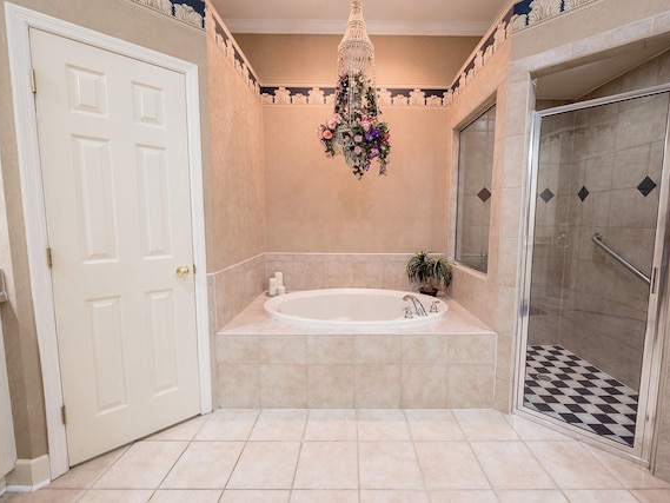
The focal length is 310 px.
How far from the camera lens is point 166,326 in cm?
184

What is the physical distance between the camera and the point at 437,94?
9.65 feet

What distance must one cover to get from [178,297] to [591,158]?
319 cm

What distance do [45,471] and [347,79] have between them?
282cm

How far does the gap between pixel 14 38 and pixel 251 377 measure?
201 cm

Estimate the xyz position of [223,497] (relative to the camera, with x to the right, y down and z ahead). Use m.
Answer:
(-0.49, 1.09, 1.41)

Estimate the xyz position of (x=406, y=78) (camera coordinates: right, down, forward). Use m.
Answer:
(0.69, -1.64, 2.93)

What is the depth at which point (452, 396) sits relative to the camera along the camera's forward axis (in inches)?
79.2

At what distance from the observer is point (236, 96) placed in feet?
7.68

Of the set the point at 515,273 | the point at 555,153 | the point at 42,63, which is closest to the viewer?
the point at 42,63

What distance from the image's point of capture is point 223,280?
83.3 inches

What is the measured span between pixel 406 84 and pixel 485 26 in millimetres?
846

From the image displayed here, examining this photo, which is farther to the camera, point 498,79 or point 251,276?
point 251,276

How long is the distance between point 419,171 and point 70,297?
2.76 metres

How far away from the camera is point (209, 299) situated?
196 cm

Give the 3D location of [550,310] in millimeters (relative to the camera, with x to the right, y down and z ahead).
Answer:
(1863, 509, 2612)

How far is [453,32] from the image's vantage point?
2838 millimetres

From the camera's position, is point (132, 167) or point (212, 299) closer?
point (132, 167)

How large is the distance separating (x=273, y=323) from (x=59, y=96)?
164 cm

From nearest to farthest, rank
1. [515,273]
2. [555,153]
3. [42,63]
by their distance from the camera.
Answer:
[42,63] < [515,273] < [555,153]

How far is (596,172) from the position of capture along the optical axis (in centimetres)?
240

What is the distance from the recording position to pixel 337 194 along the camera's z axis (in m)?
3.07

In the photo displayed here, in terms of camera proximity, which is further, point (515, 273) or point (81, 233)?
point (515, 273)
